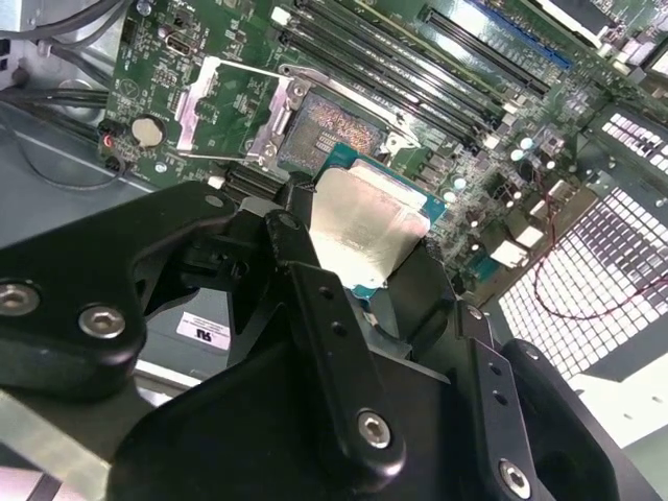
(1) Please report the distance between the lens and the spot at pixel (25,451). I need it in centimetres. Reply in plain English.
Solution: Looking through the camera, the spot at pixel (25,451) is about 5.5 cm away.
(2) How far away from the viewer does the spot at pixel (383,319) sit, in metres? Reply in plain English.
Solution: From the viewpoint of this photo, the spot at pixel (383,319) is 0.325 m away.
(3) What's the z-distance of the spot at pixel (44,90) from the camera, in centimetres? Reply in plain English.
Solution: Relative to the camera, the spot at pixel (44,90) sits at a depth of 27.3 cm.
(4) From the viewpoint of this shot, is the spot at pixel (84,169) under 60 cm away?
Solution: Yes
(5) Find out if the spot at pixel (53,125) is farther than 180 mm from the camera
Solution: Yes
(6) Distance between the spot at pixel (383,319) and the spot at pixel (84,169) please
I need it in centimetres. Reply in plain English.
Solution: Measured in 3D, the distance from the spot at pixel (383,319) to the spot at pixel (84,169) is 24.2 cm.
